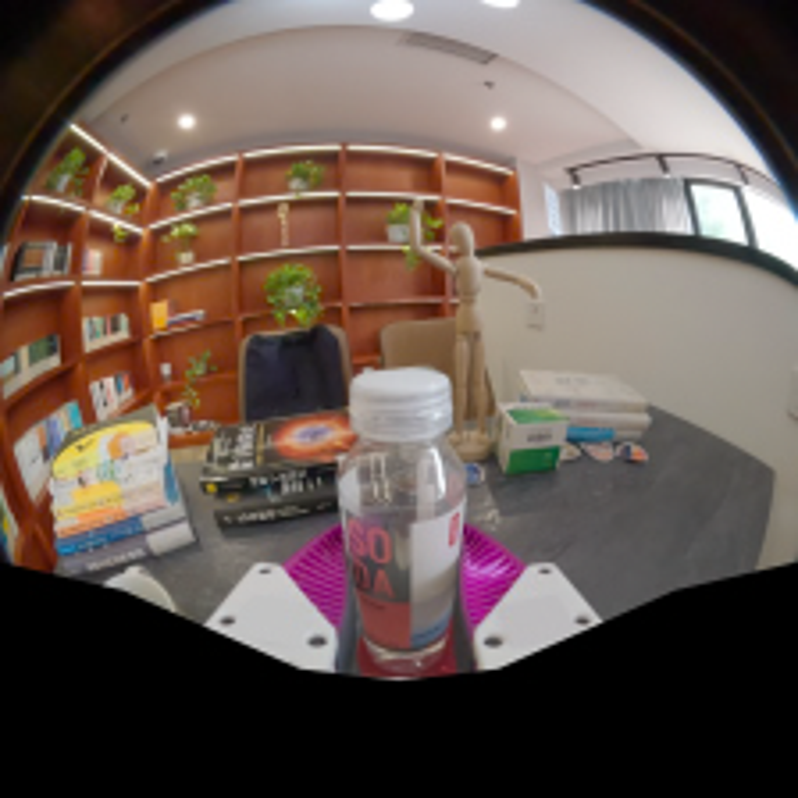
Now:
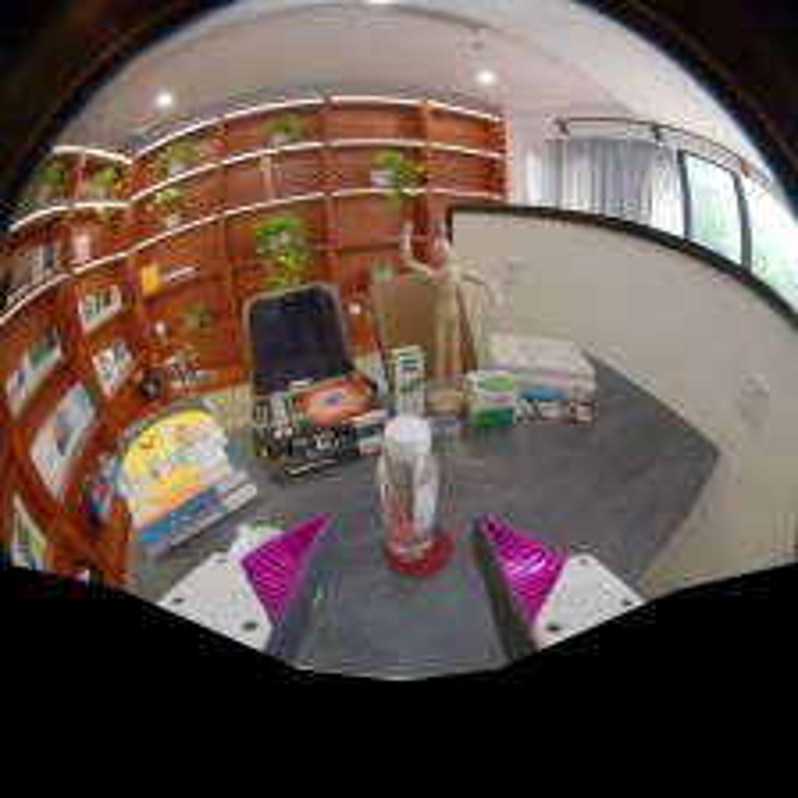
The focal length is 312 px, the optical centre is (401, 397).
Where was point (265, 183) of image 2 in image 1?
[281, 230]
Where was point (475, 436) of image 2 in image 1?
[509, 487]
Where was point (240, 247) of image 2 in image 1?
[252, 296]
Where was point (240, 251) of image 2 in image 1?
[252, 300]
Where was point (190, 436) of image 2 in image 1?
[126, 447]
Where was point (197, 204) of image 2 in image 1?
[212, 245]
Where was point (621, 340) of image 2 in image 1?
[663, 370]
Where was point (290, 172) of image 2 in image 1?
[306, 222]
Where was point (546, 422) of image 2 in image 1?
[598, 465]
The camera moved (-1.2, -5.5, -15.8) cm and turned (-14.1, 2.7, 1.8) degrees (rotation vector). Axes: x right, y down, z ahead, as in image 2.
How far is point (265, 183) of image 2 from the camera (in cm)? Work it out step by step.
Same point in image 1: (281, 230)
Lens distortion: too large to triangulate
Depth by eye ≈ 166.5 cm
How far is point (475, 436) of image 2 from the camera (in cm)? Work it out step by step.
Same point in image 1: (509, 487)
Lens distortion: too large to triangulate
Depth by eye ≈ 54.6 cm
